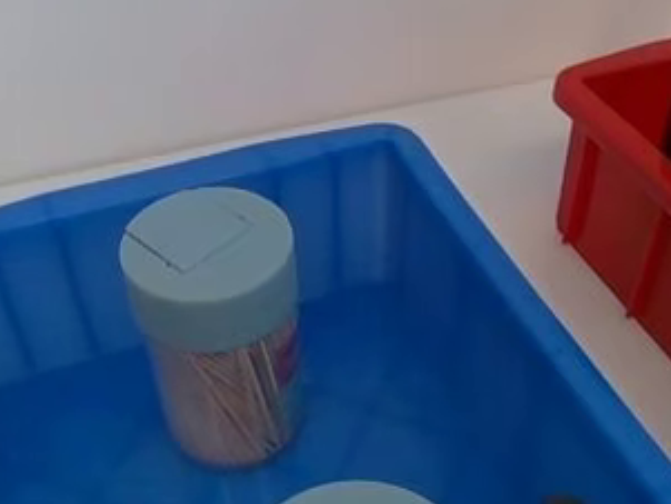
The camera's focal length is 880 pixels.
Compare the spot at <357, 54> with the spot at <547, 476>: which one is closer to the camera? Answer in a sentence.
The spot at <547, 476> is closer to the camera.
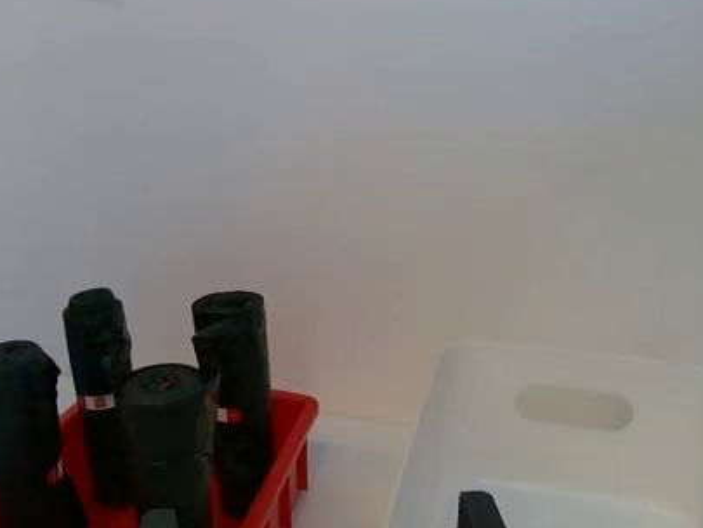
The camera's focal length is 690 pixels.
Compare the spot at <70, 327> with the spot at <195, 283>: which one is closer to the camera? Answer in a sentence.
The spot at <70, 327> is closer to the camera.
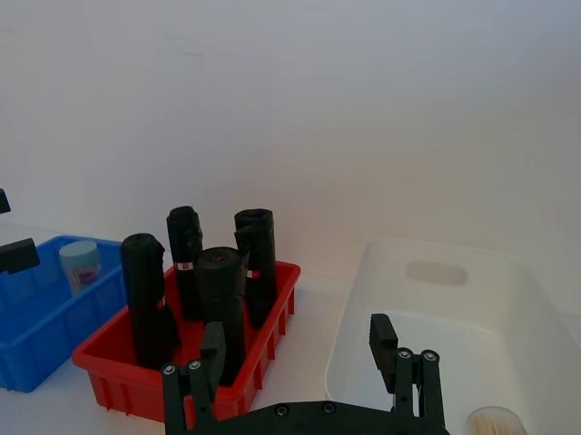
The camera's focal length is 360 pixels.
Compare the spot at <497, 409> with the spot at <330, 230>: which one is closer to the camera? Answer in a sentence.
The spot at <497, 409> is closer to the camera.
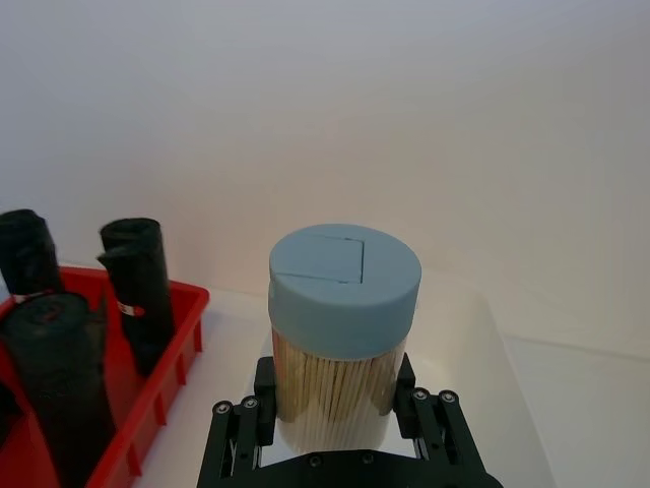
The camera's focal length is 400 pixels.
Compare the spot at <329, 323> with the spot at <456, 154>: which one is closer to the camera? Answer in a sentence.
The spot at <329, 323> is closer to the camera.
